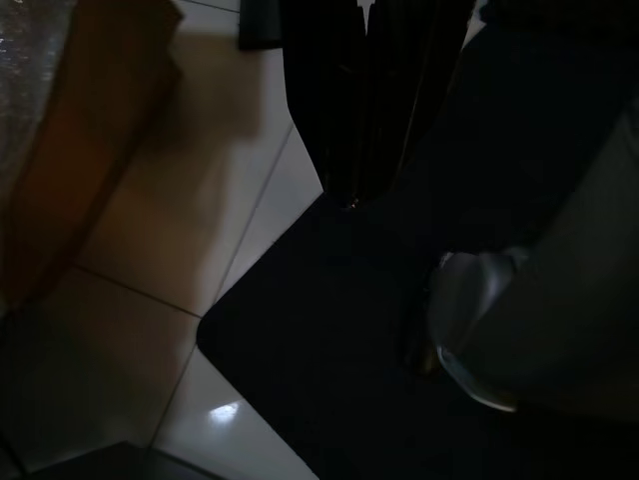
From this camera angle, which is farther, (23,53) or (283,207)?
(283,207)

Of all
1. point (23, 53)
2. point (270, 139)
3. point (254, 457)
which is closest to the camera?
point (23, 53)

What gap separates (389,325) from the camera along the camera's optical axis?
1.892 feet

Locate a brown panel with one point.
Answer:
(90, 141)

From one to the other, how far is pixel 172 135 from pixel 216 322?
400 mm

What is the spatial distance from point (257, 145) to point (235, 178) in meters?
0.074

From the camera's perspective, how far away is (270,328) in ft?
1.969

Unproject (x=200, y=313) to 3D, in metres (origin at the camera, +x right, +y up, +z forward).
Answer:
(-0.193, -0.107, 0.629)

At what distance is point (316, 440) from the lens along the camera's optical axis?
0.544 m

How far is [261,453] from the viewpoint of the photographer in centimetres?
55.2

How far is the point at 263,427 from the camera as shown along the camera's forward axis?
0.561 m

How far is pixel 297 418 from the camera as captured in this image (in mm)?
554

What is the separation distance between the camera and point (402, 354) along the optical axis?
0.564 m

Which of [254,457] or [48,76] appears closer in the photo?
[48,76]

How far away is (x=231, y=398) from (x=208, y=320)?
0.403ft

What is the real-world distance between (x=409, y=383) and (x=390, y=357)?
0.141ft

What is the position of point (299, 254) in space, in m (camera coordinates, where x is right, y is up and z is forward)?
(-0.036, -0.013, 0.632)

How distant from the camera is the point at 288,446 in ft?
1.812
